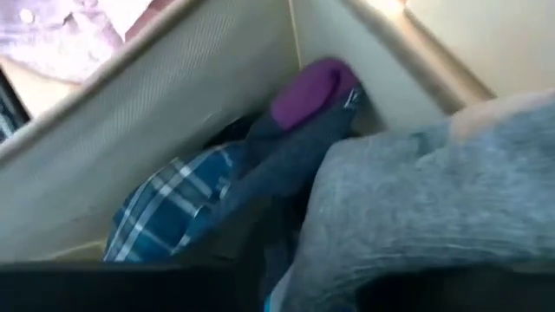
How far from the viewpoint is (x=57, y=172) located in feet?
0.47

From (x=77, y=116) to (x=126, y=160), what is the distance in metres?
0.04

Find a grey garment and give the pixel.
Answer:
(416, 208)

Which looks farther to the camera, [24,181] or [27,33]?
[27,33]

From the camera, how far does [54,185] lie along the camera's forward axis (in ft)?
0.49

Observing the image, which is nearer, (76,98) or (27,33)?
(76,98)

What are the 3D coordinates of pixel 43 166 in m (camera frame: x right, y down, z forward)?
(-0.114, 0.005, 0.136)

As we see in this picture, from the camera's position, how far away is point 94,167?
0.503ft

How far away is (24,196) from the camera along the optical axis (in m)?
0.14

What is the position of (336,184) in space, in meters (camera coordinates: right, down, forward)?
(0.017, 0.008, 0.083)

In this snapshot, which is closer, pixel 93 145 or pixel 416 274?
pixel 416 274

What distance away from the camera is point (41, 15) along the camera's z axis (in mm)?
338

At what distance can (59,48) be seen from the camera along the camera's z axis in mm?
336

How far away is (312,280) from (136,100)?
0.12 metres

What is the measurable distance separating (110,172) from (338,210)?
14.1 centimetres

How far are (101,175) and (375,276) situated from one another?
6.18 inches

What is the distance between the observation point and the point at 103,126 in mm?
136

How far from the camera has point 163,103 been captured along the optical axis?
14.4cm
